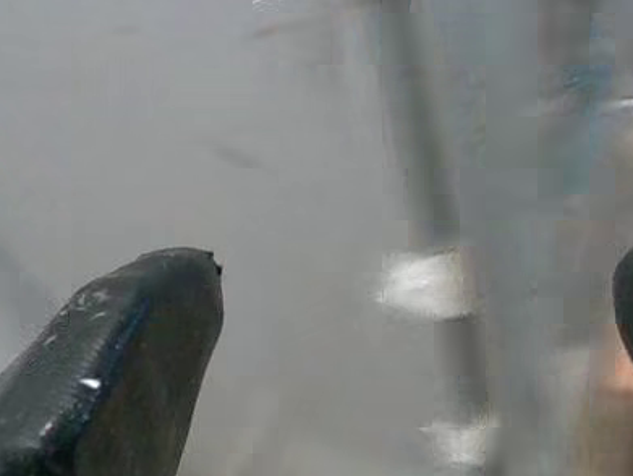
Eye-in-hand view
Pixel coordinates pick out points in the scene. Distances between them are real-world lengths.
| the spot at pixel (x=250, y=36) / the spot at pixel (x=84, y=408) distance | 0.217 m |
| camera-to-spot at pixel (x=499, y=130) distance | 0.240 m |
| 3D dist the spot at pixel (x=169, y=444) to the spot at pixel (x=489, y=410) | 0.292 m |
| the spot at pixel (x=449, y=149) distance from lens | 0.245 m |
